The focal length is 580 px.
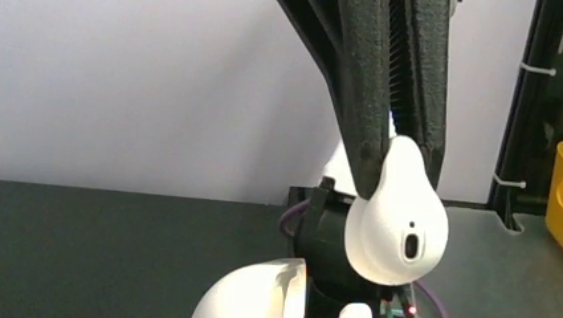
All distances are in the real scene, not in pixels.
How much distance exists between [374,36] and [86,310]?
1.646ft

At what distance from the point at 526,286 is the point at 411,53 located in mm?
606

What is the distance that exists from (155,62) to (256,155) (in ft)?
0.570

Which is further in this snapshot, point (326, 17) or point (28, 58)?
point (28, 58)

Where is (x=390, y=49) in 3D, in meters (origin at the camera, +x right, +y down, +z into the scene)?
(0.018, -0.018, 0.095)

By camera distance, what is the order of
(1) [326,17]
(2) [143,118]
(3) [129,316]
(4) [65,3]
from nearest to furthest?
(1) [326,17] → (3) [129,316] → (4) [65,3] → (2) [143,118]

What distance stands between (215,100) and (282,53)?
10.5 cm

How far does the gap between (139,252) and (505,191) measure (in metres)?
0.481

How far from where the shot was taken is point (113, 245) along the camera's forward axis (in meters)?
0.635

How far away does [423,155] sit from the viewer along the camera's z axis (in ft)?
0.307

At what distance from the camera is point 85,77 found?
73.9cm

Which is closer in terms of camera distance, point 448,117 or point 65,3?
point 65,3

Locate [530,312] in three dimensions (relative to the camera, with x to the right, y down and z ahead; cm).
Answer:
(25.8, 15.9, 58.1)

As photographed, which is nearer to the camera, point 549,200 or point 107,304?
point 107,304

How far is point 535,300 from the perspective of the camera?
1.972 ft

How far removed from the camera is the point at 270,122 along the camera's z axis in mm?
757

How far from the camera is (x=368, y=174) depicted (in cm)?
9.5

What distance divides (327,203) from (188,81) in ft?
1.207

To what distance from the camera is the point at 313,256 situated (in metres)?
0.427

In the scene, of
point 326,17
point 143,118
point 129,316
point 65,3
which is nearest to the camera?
point 326,17

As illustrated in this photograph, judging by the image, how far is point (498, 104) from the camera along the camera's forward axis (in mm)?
749

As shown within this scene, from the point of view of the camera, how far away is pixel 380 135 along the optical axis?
0.307ft

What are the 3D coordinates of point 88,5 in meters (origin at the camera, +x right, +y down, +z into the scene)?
(-0.229, -0.184, 0.706)
